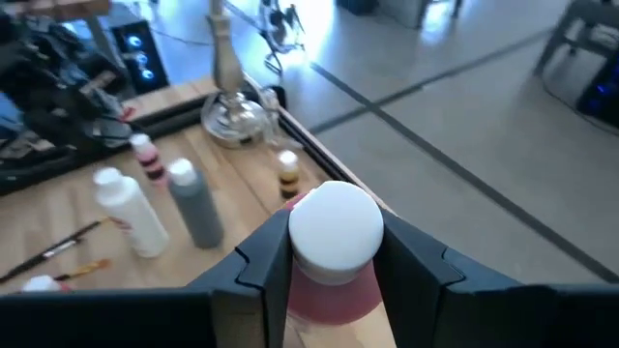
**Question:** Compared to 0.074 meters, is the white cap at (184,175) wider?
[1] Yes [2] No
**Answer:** 2

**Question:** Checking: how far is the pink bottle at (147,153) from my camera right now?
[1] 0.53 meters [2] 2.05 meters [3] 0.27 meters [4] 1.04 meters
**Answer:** 1

